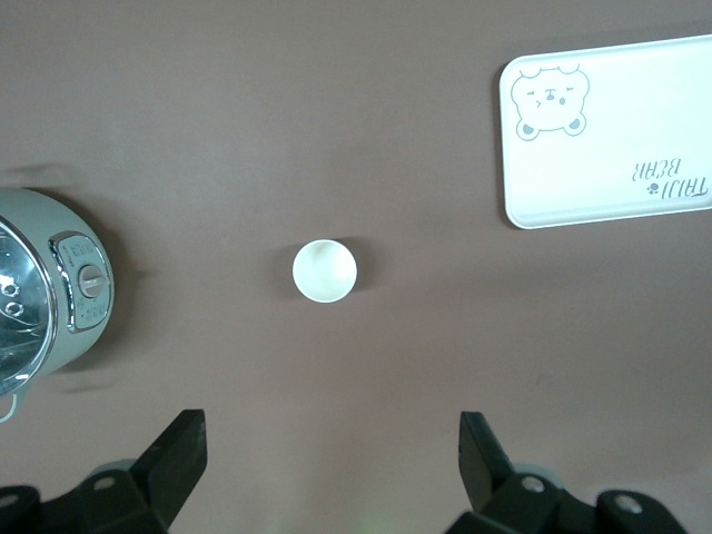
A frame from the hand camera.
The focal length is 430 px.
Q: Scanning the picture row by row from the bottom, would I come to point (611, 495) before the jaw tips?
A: yes
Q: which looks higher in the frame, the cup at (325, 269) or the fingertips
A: the cup at (325, 269)
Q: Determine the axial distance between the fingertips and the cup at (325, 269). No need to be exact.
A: 400 mm
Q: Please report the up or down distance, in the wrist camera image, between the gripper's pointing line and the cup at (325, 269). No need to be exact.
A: 30 mm up
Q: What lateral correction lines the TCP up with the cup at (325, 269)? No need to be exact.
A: 35 mm left
